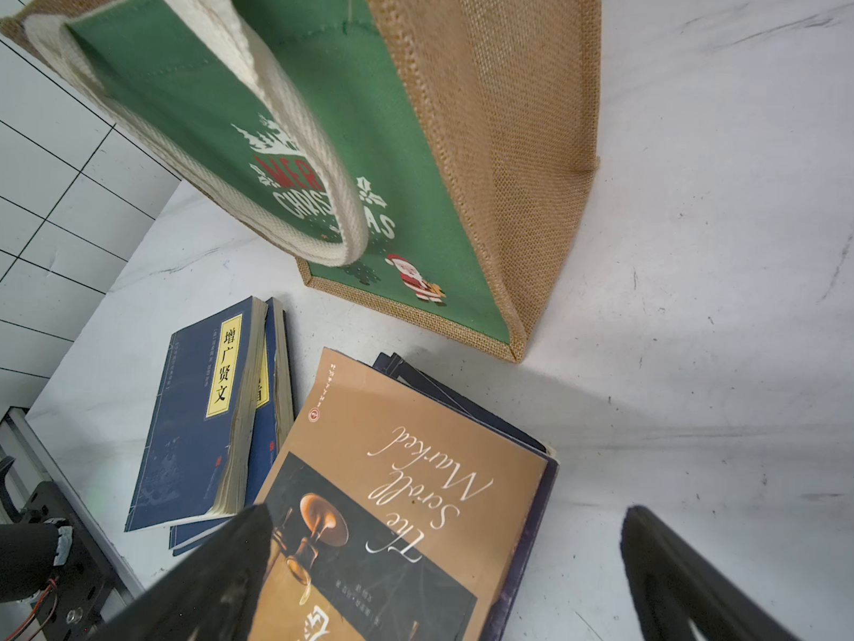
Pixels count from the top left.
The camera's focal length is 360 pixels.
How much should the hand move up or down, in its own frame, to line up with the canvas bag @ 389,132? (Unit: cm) 8.6 up
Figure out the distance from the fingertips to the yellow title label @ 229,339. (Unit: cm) 33.5
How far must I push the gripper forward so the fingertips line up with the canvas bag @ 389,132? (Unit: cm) 9.9
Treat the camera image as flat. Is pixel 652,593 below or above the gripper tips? Below.
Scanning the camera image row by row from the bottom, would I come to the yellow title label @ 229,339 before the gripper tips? No.
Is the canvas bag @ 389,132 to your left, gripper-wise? Yes.
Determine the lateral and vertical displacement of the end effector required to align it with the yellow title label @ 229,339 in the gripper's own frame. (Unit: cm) 21.4 left; 8.5 down
